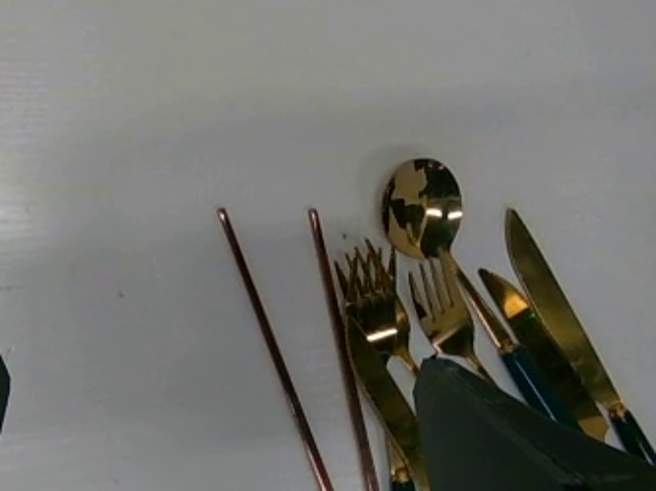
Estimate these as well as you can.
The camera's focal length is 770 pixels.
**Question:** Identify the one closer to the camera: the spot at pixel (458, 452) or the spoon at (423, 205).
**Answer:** The spot at pixel (458, 452)

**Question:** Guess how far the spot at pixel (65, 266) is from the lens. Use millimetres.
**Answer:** 303 mm

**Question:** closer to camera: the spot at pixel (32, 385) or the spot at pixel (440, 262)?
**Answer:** The spot at pixel (32, 385)

